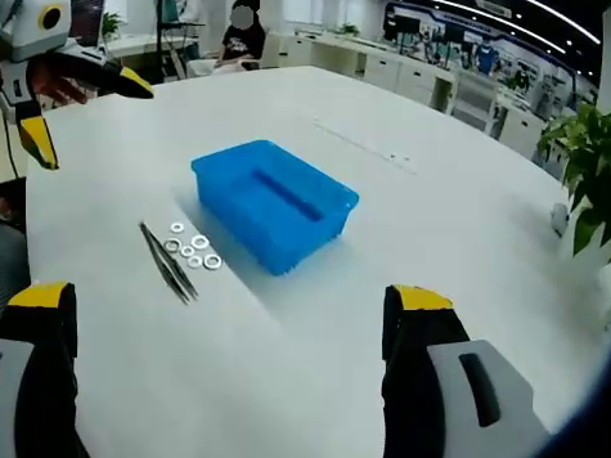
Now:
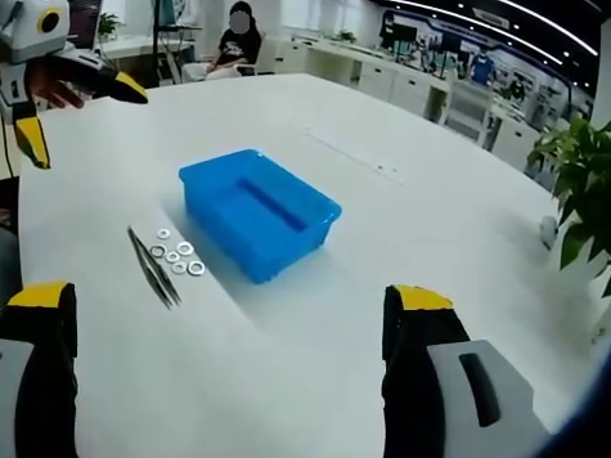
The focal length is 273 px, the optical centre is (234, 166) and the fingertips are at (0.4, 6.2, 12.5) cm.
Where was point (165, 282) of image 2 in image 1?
[181, 277]
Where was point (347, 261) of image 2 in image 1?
[364, 250]
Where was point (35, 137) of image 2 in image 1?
[41, 136]
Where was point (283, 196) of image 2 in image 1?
[298, 185]
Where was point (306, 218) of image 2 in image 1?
[322, 207]
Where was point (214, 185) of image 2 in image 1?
[228, 177]
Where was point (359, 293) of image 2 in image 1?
[372, 283]
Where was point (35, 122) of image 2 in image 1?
[40, 122]
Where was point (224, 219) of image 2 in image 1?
[240, 210]
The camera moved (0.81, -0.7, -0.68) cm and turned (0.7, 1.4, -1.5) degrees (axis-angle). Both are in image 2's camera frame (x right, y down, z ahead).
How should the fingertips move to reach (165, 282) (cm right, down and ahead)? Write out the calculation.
Same point in image 1: (181, 277)
Lens distortion: small
With the camera's turn undone = (181, 277) rotated by (-0.7, -1.4, 1.5) degrees = (171, 280)
Shift in x = 171 - 165 = 6 px, too small to triangulate
Depth: about 24.7 cm
Right of the camera: about -6.8 cm
Down from the camera: about 11.5 cm
From the fingertips = (right, down, depth) - fingertips = (-6.8, 11.5, 24.7) - (0.4, 6.2, 12.5) = (-7.2, 5.3, 12.2) cm
Between the fingers? no
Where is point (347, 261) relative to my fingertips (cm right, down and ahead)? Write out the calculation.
Same point in image 1: (364, 250)
Lens distortion: too large to triangulate
Depth: about 28.2 cm
Right of the camera: about 13.1 cm
Down from the camera: about 11.0 cm
From the fingertips = (right, down, depth) - fingertips = (13.1, 11.0, 28.2) - (0.4, 6.2, 12.5) = (12.7, 4.8, 15.7) cm
Between the fingers? no
